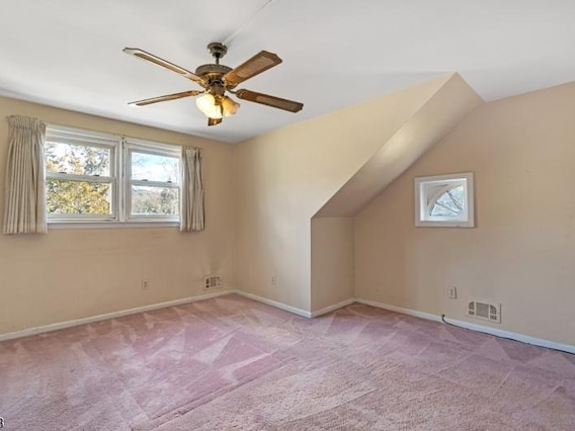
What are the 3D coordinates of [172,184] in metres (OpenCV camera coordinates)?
(-1.60, -0.43, 4.24)

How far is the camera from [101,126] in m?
3.56

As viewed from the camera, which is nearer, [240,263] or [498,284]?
[498,284]

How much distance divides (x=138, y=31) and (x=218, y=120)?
2.43 ft

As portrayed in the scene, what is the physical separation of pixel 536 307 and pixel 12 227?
197 inches

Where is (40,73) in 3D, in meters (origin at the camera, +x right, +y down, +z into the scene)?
(-2.04, -1.18, 2.48)

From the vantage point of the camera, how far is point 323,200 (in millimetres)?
3627

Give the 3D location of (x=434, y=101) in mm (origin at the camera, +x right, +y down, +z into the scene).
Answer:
(1324, -1028, 2870)

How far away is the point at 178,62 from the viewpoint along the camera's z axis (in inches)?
92.7

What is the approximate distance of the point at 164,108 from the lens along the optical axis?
3.32m

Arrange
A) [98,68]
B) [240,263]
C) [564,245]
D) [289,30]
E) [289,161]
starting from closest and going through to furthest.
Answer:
[289,30], [98,68], [564,245], [289,161], [240,263]

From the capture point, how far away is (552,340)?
2907 mm

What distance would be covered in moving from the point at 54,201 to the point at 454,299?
4.50 metres

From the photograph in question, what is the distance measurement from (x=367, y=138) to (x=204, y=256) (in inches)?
109

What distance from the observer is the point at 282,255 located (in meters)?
4.11

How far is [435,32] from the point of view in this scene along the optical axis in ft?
6.78

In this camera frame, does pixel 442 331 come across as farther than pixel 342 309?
No

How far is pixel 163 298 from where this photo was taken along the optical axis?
4049 mm

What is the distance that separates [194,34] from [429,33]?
154 cm

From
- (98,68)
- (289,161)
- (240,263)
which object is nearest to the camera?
(98,68)

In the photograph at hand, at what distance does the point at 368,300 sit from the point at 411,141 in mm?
2164

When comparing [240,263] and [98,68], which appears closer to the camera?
[98,68]

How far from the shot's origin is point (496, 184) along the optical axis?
3216 millimetres
